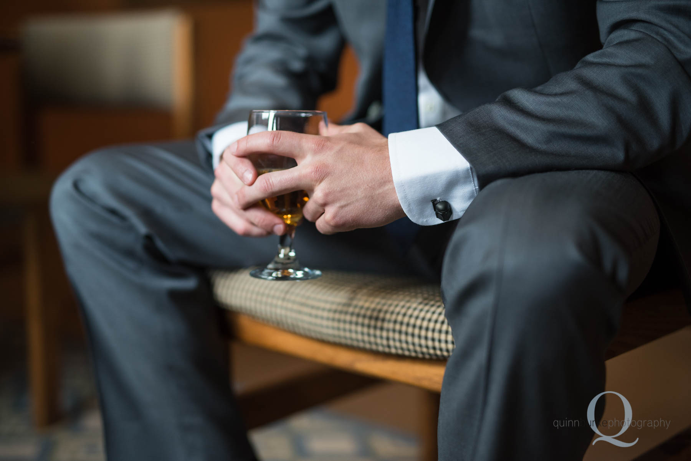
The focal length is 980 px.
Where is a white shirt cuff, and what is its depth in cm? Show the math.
Pixel: (430, 175)
Endpoints: (402, 131), (457, 218)
Size in pixels = sqrt((457 - 402)**2 + (218 - 131)**2) = 103 px
Physical size ~ 8.6 cm
Depth = focal length * physical size / size in pixels = 980 * 8.6 / 103 = 81.8 cm
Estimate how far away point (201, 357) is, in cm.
104.9
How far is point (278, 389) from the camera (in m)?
1.214
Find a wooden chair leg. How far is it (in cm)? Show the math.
Pixel: (40, 324)
Endpoints: (34, 210), (44, 426)
Size in pixels = sqrt((44 - 34)**2 + (426 - 210)**2) = 216 px
Physical size ~ 35.4 cm
Depth = focal length * physical size / size in pixels = 980 * 35.4 / 216 = 160.6 cm
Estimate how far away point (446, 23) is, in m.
0.962
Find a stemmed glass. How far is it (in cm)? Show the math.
Pixel: (287, 200)
Endpoints: (283, 110), (286, 279)
Size in pixels = sqrt((286 - 283)**2 + (279 - 110)**2) = 169 px
Physical size ~ 15.0 cm
Depth = focal length * physical size / size in pixels = 980 * 15.0 / 169 = 87.0 cm
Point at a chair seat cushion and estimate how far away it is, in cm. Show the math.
Pixel: (345, 310)
Endpoints: (215, 289), (449, 328)
Size in pixels = sqrt((449 - 215)**2 + (328 - 289)**2) = 237 px
Physical size ~ 23.6 cm
Depth = focal length * physical size / size in pixels = 980 * 23.6 / 237 = 97.6 cm
